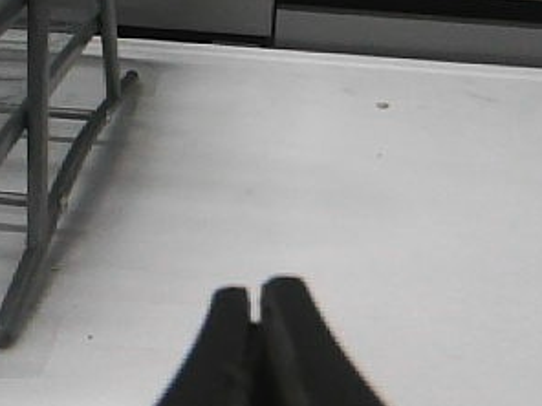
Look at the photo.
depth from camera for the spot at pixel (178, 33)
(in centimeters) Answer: It's 70.1 centimeters away.
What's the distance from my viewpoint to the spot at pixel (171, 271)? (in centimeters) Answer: It's about 44.4 centimeters away.
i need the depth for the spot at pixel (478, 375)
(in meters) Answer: 0.395 meters or so.
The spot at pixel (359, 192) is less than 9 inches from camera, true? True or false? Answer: False
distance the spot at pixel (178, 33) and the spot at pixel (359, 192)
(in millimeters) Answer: About 256 millimeters, straight-line.
